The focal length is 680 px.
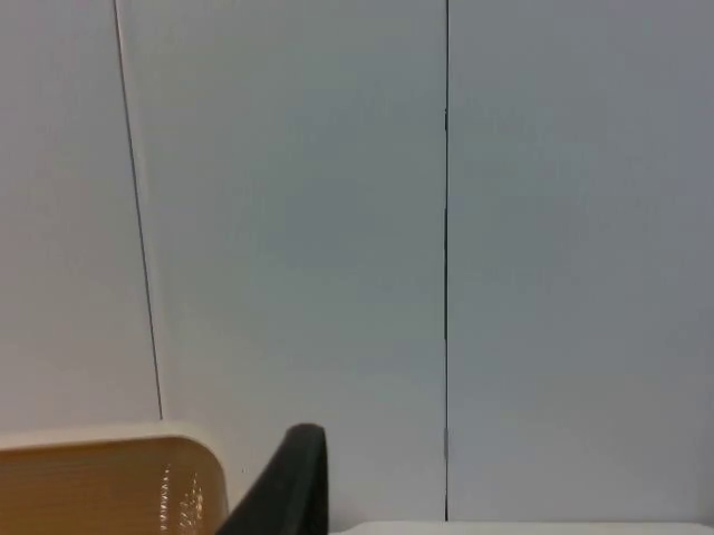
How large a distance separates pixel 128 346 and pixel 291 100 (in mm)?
397

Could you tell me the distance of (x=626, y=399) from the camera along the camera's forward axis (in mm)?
914

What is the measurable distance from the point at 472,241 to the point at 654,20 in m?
0.322

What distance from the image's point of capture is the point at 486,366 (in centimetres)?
91.2

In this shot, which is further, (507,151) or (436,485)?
(436,485)

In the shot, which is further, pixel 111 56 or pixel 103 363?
pixel 103 363

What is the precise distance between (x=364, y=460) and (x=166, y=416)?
0.933 ft

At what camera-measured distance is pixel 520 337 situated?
35.35 inches

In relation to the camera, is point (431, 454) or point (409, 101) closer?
point (409, 101)

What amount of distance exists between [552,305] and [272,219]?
1.242ft

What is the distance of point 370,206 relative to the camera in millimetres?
859

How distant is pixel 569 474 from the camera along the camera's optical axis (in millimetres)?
951

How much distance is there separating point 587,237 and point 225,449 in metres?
0.569

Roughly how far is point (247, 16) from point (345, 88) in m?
0.140

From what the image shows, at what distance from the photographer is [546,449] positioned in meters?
0.942

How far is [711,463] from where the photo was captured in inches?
36.76

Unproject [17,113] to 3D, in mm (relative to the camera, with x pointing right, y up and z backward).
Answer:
(-411, 212, -835)

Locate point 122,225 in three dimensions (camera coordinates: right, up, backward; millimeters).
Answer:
(-299, 79, -876)

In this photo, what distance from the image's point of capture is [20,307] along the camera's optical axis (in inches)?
36.02

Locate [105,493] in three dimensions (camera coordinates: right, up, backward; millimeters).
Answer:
(-261, -216, -716)

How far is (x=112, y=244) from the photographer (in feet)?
2.901
